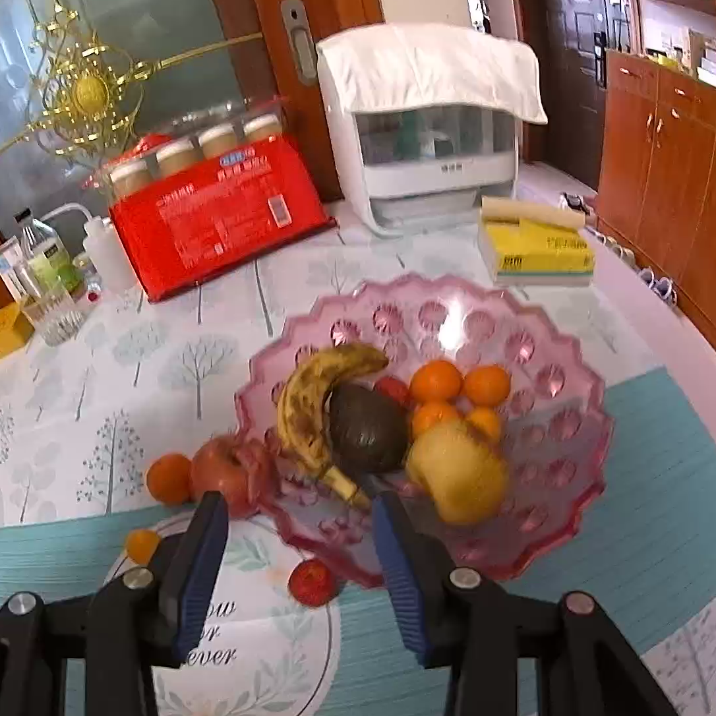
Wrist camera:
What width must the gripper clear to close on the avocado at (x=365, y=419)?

5.8 cm.

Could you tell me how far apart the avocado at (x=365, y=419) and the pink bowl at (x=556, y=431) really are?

14.7 cm.

